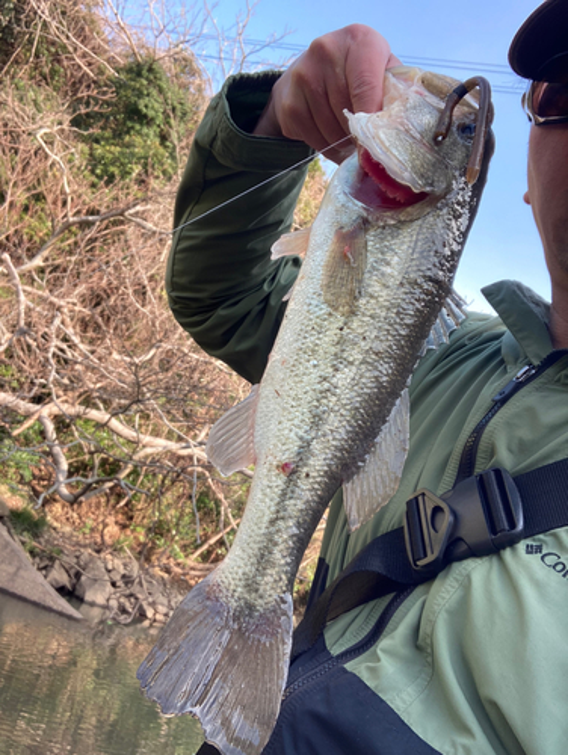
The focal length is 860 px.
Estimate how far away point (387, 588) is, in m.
0.687
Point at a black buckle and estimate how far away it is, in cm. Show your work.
Position in the image: (463, 521)
Opposite edges: (407, 545), (520, 496)
Span in pixels = sqrt((520 - 407)**2 + (545 - 496)**2) = 123 px
Actual span ~ 9.5 cm
Distance = focal length * actual span / span in pixels = 860 * 9.5 / 123 = 66.4 cm
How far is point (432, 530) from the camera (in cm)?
66.4
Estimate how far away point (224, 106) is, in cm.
83.6
